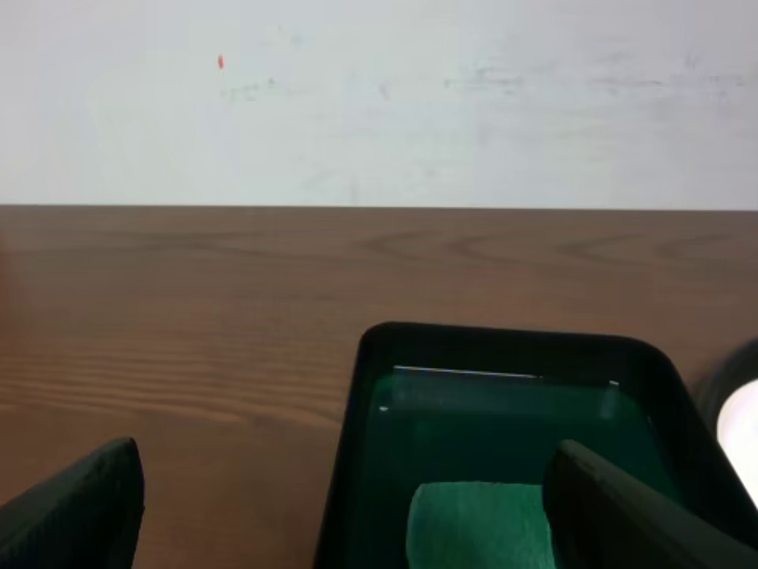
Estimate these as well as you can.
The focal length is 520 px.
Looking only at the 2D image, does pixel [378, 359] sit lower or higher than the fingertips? Higher.
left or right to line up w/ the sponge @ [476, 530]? Right.
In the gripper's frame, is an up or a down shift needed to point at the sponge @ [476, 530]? Down.
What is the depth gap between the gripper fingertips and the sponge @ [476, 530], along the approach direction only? 0.083 m.
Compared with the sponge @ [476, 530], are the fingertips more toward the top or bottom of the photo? Top.
